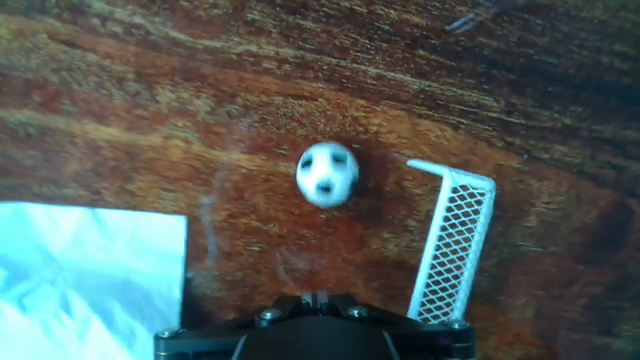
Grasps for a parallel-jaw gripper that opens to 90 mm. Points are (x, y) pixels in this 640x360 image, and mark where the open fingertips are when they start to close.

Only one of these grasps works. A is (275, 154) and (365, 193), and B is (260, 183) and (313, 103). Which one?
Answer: A

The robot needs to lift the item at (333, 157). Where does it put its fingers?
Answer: [[294, 208], [351, 132]]

